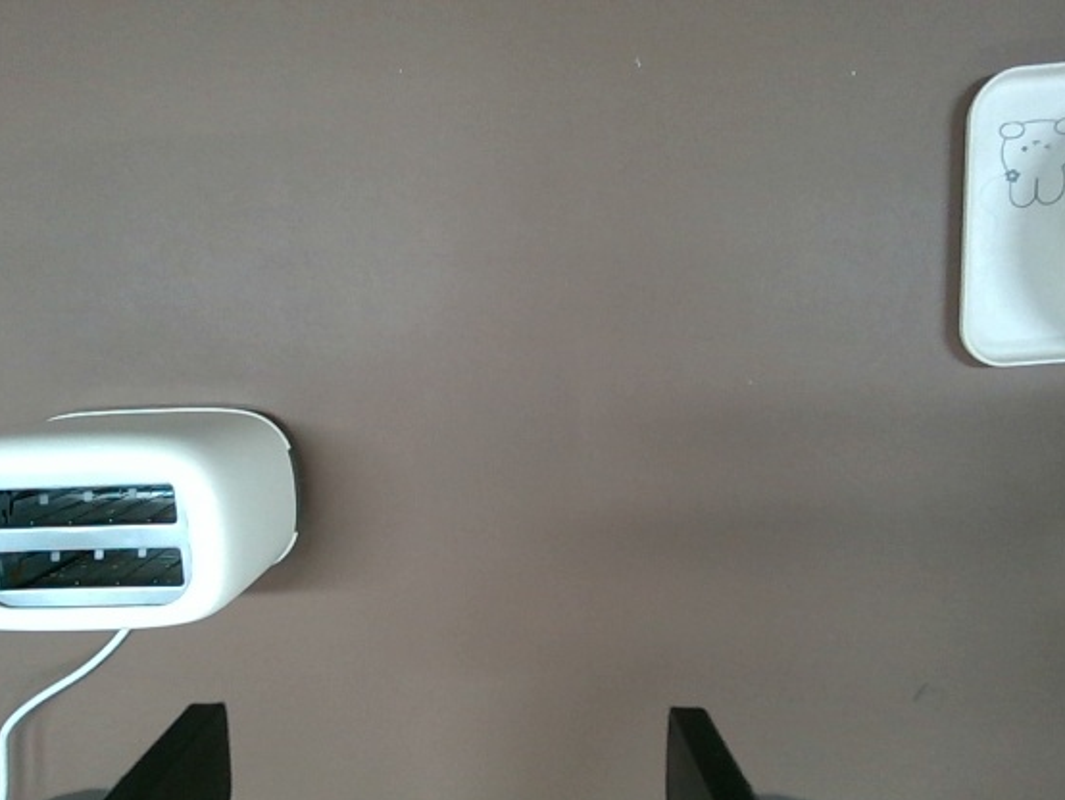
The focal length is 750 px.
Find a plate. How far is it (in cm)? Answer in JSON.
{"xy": [1033, 220], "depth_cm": 57.0}
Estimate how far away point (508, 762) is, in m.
0.667
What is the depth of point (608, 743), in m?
0.661
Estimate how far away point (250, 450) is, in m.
0.541
